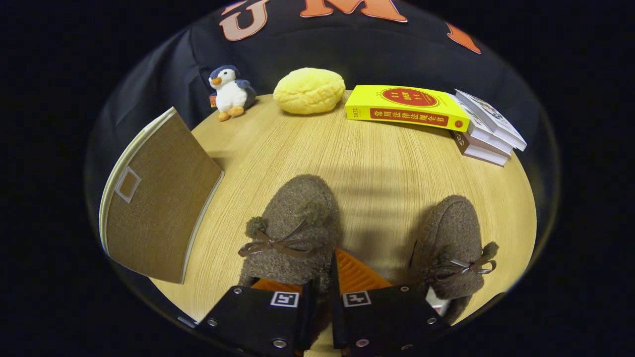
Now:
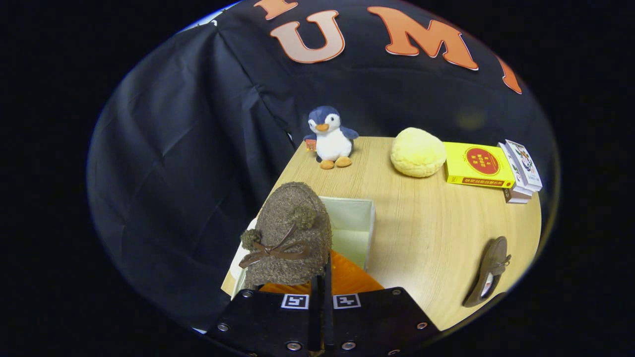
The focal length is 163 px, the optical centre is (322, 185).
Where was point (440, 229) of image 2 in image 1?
[316, 169]
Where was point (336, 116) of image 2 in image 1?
[231, 70]
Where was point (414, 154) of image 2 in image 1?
[291, 83]
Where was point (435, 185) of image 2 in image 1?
[328, 122]
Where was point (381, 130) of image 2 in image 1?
hidden
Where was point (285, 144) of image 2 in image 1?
hidden
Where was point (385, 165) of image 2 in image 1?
[276, 110]
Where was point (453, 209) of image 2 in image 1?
[348, 146]
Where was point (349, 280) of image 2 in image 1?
on the gripper
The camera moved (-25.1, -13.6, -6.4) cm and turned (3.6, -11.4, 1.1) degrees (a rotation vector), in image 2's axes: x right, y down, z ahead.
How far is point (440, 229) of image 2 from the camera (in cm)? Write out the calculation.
In image 1: (316, 169)
Lens distortion: too large to triangulate
Depth: about 30.9 cm
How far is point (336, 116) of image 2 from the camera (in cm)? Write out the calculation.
In image 1: (231, 70)
Lens distortion: too large to triangulate
Depth: about 43.7 cm
